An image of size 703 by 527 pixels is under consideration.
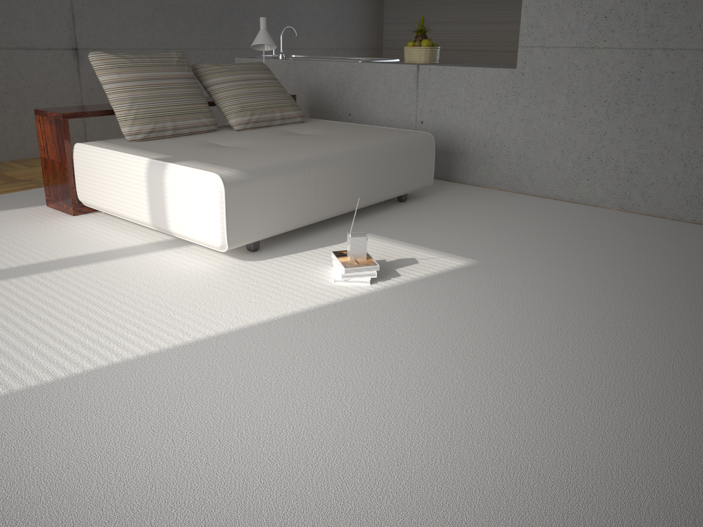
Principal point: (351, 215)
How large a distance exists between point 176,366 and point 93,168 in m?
2.15

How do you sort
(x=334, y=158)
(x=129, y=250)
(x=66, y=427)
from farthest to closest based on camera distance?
(x=334, y=158) > (x=129, y=250) > (x=66, y=427)

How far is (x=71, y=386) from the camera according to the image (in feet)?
7.15

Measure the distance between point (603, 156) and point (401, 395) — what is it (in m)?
3.20

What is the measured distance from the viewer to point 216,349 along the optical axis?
2.45 meters

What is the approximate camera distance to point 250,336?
2.56 metres

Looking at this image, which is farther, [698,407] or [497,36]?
[497,36]

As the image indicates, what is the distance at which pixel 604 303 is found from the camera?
9.65 ft

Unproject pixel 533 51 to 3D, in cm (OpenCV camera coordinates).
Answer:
(143, -129, 478)

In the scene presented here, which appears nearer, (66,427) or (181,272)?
(66,427)

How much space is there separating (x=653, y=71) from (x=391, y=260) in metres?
2.42

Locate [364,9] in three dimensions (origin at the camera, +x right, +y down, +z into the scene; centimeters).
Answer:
(21, -337, 997)

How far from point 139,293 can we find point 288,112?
2510 millimetres

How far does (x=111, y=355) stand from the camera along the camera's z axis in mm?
2395

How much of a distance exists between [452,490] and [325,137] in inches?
124

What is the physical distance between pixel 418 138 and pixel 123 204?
218 centimetres

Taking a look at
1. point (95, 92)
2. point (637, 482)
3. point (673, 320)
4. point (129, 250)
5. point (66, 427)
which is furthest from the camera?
point (95, 92)

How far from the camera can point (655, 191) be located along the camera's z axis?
174 inches

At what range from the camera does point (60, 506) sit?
5.31ft

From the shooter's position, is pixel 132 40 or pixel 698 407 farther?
pixel 132 40

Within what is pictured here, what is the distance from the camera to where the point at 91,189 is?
407 cm

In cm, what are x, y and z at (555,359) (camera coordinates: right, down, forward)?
(81, 57, 241)

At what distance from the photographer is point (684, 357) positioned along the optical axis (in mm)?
2441
